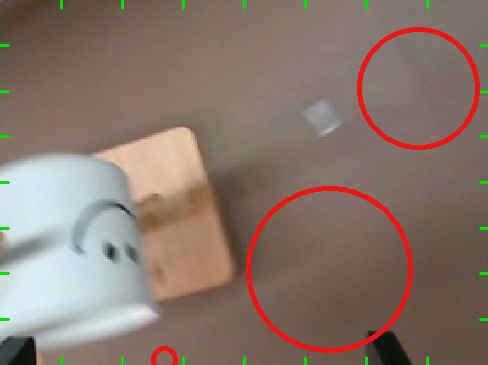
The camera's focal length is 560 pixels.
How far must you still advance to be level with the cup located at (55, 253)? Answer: Roughly 97 millimeters ahead of the tips.
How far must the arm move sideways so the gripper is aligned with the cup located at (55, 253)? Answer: For the cup located at (55, 253): 77 millimeters left.
